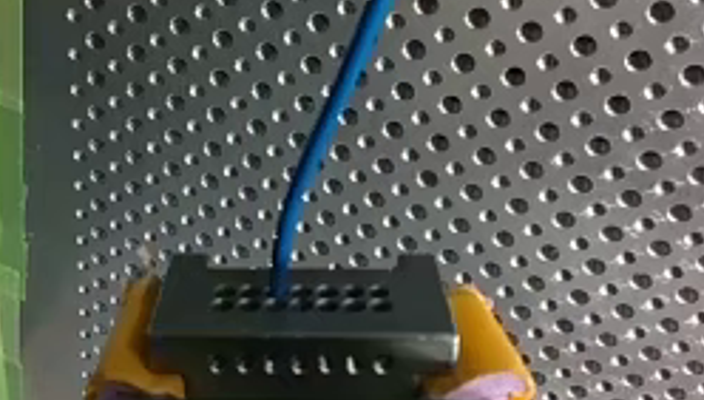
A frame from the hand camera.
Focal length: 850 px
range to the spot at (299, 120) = 37.9 cm
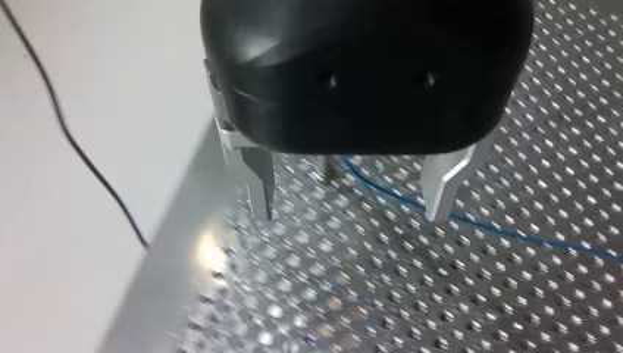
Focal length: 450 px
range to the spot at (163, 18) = 44.2 cm
